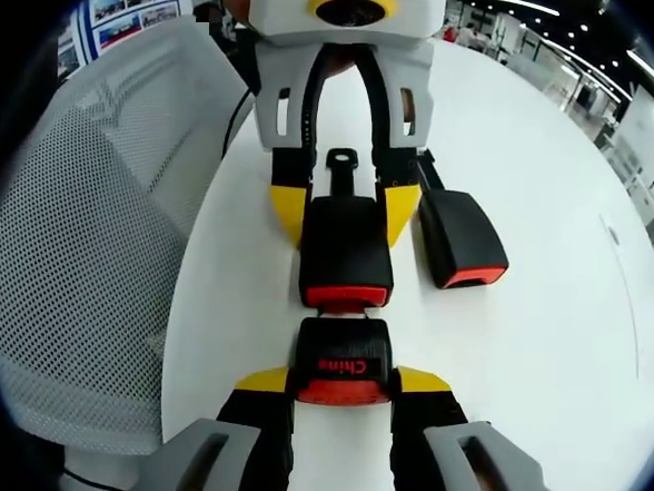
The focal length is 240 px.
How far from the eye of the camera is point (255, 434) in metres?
0.051

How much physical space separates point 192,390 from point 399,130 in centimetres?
20.7

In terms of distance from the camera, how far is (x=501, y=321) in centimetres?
13.6

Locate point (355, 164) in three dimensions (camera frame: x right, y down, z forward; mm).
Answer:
(26, -75, 208)

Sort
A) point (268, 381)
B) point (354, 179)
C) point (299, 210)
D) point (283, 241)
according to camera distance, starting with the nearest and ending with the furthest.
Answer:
point (268, 381) → point (299, 210) → point (283, 241) → point (354, 179)

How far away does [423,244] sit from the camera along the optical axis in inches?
6.70

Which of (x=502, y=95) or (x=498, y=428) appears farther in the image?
(x=502, y=95)

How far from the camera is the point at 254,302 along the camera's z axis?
150 millimetres

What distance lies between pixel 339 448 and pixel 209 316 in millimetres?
121

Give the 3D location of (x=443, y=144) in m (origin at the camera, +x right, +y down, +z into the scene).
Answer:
(0.138, -0.123, 0.241)

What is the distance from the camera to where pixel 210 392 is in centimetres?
11.8

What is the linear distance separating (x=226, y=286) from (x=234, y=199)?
0.082 meters

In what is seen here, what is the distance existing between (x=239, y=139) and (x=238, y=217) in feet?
0.398

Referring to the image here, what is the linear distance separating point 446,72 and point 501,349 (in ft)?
2.048

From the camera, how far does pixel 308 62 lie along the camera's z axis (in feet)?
0.306

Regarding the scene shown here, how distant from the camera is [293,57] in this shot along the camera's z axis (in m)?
0.091

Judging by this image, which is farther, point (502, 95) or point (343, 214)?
point (502, 95)

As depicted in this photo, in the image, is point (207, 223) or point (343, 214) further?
point (207, 223)

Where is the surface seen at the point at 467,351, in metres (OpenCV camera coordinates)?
(0.095, 0.071, 0.128)

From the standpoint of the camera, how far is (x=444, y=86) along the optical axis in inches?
14.14

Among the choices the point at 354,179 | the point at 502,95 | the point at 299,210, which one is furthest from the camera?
the point at 502,95

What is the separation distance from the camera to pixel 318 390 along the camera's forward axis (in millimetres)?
97

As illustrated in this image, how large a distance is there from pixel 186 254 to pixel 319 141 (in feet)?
0.563
